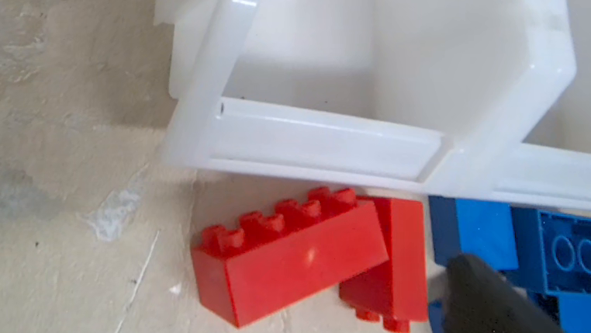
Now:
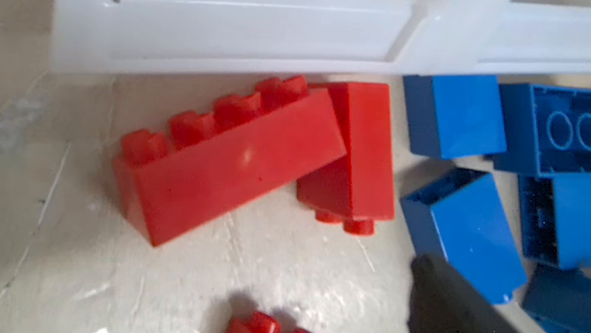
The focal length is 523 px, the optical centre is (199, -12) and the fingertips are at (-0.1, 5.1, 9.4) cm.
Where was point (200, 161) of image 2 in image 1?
[274, 256]
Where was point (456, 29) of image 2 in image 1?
[476, 161]
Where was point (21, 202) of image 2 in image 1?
[118, 281]
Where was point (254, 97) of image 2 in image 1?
[314, 204]
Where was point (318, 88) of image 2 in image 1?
[365, 201]
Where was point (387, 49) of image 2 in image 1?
[419, 171]
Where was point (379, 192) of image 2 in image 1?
[415, 296]
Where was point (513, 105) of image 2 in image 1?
[523, 227]
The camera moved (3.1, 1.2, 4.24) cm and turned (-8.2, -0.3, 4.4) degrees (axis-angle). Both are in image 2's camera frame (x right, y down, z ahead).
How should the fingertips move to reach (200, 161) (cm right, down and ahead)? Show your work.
Same point in image 1: (274, 256)
Lens distortion: small
With the camera's turn undone = (274, 256) rotated by (8.2, 0.3, -4.4) degrees = (289, 162)
Disparity in x = 289 − 200 = 89 px
Pixels from centre = 289 − 199 = 90 px
Depth = (focal length × move right − pixels from centre × move ahead) ÷ disparity = (523 × 3.1 − 90 × 4.24) ÷ 89 = (1621.3 − 381.6) ÷ 89 = 1239.7 ÷ 89 = 13.9 cm
Right of the camera ≈ 0.0 cm
Down from the camera ≈ 4.3 cm
Offset = (right, down, depth) − fingertips = (0.0, 4.3, 13.9) − (-0.1, 5.1, 9.4) = (0.1, -0.8, 4.5) cm
Between the fingers? no
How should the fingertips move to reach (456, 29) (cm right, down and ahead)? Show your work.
Same point in image 1: (476, 161)
Lens distortion: small, but non-square pixels can throw off triangulation
Depth ≈ 16.2 cm
Right of the camera = (x − centre x) × depth ÷ focal length = (456 − 199) × 16.2 ÷ 523 = 8.0 cm
Down from the camera = (y − centre y) × depth ÷ focal length = (29 − (-12)) × 16.2 ÷ 523 = 1.3 cm
Offset = (right, down, depth) − fingertips = (8.0, 1.3, 16.2) − (-0.1, 5.1, 9.4) = (8.1, -3.8, 6.8) cm
Between the fingers? no
